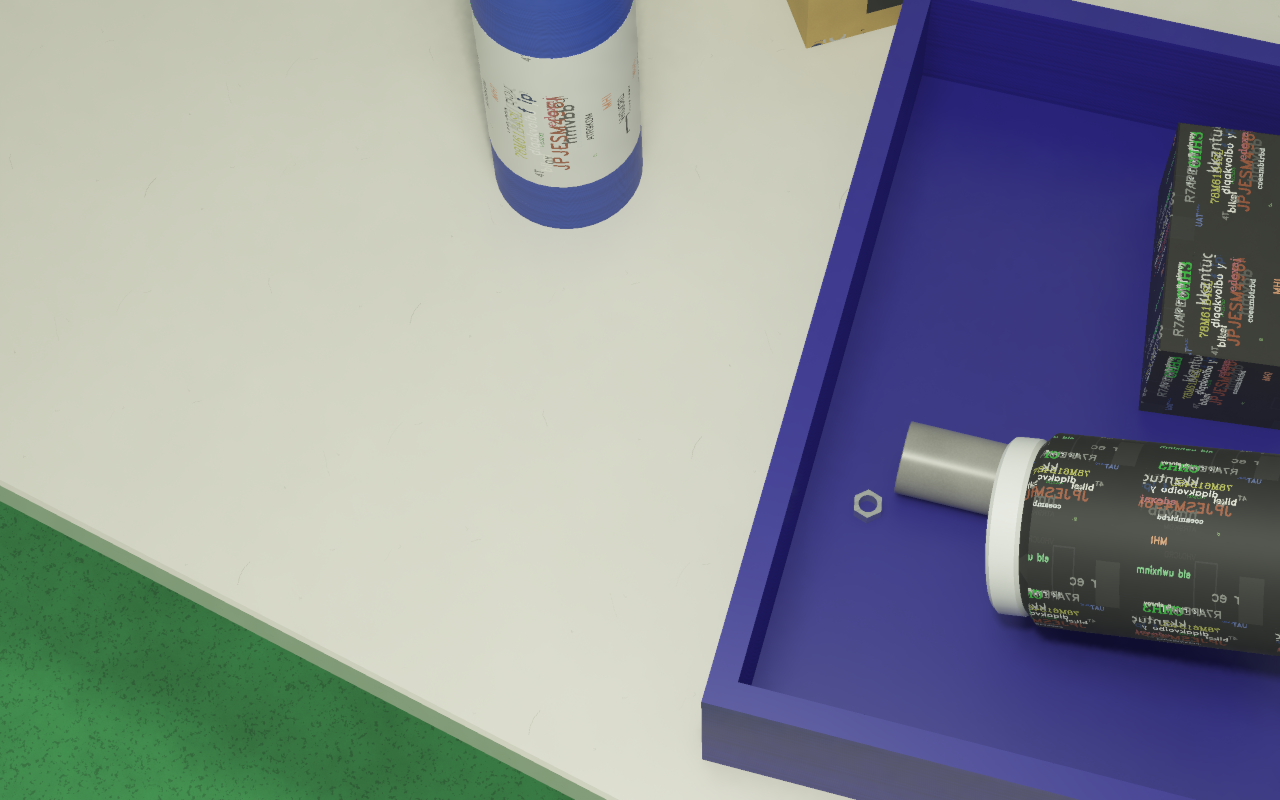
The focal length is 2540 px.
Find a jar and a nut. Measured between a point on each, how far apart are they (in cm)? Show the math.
Jar: at (1138, 540), depth ≈ 107.5 cm
Nut: at (871, 498), depth ≈ 120.5 cm
Offset across the image ≈ 10.2 cm
Depth offset = 120.5 - 107.5 = 13.0 cm
Distance = sqrt(offset across the image^2 + depth offset^2) = sqrt(10.2^2 + 13.0^2) = 16.5 cm
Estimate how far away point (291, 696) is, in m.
1.974
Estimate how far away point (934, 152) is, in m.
1.296
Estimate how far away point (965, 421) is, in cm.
122.6
